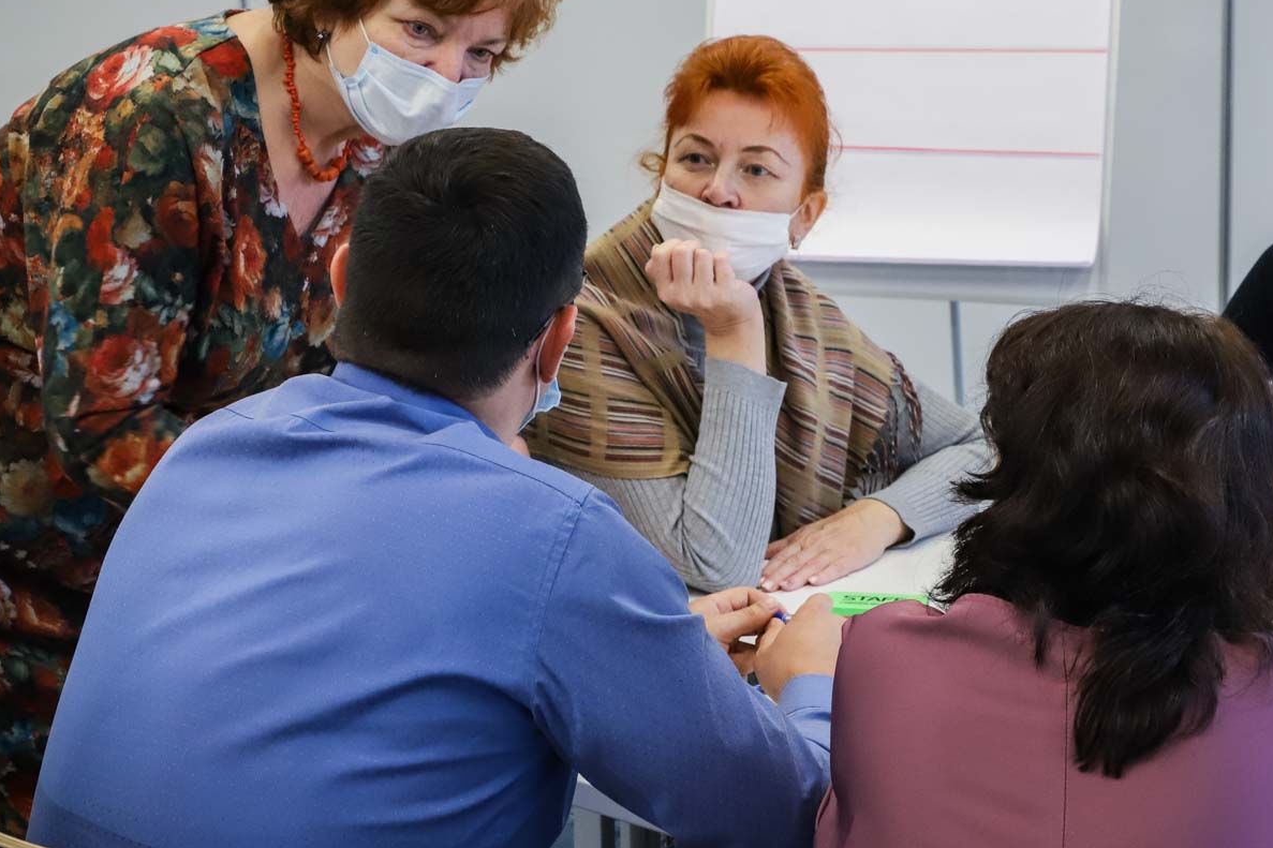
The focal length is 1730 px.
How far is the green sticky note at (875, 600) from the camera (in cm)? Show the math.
Opposite edges: (831, 603), (927, 603)
Physical size ≈ 10.2 cm
Size in the image = 927 - 831 = 96 px
Depth = focal length · physical size / size in the image = 1730 · 10.2 / 96 = 183.8 cm
